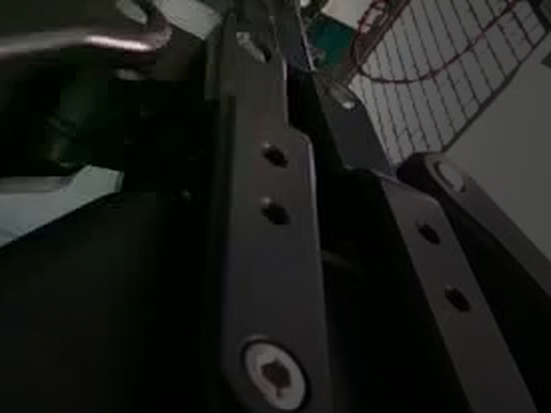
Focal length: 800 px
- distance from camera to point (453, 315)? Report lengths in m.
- Close to 0.09 metres.
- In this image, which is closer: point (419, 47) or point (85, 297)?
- It looks like point (85, 297) is nearer.
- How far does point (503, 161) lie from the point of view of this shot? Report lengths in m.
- Roughly 0.46 metres.
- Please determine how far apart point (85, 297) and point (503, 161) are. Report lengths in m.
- 0.41 metres
